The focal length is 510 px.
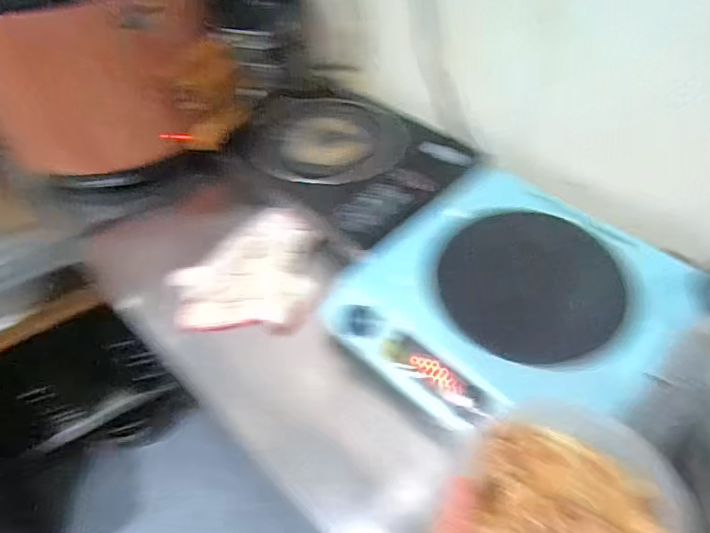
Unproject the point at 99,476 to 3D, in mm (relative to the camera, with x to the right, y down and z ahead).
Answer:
(-642, 528, 1287)

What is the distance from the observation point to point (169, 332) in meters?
0.66

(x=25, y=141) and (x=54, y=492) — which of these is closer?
(x=25, y=141)

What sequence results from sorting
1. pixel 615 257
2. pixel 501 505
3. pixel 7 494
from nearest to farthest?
pixel 501 505, pixel 615 257, pixel 7 494

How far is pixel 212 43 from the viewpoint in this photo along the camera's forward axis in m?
0.83

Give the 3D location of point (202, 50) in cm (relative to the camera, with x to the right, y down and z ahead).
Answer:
(-24.3, -34.5, 81.7)

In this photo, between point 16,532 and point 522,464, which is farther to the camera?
point 16,532

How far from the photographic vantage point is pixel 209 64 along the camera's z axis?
83.0 cm

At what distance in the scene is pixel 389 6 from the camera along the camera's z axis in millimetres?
806

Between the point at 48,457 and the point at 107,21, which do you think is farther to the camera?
the point at 48,457

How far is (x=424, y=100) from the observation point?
83.0 centimetres

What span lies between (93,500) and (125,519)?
0.10 m

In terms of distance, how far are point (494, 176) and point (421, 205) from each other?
123mm

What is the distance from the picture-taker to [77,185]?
0.89m

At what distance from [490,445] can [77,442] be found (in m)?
1.21

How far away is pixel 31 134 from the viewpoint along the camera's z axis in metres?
0.82

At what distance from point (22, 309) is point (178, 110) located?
0.55 m

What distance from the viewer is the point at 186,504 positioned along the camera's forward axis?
53.98 inches

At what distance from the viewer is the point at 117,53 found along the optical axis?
760 mm

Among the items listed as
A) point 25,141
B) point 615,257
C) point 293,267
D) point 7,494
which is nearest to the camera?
point 615,257

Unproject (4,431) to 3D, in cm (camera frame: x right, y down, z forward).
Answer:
(-76.1, 35.9, 111.0)

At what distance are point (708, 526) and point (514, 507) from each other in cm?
21.6

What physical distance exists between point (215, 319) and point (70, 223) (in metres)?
0.46
